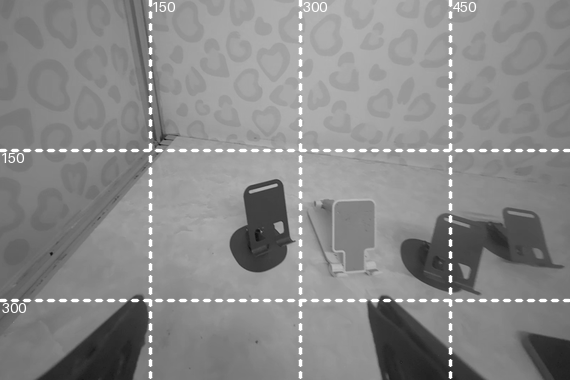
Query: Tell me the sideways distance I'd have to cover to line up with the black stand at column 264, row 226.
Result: 1 cm right
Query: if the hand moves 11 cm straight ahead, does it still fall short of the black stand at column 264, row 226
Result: yes
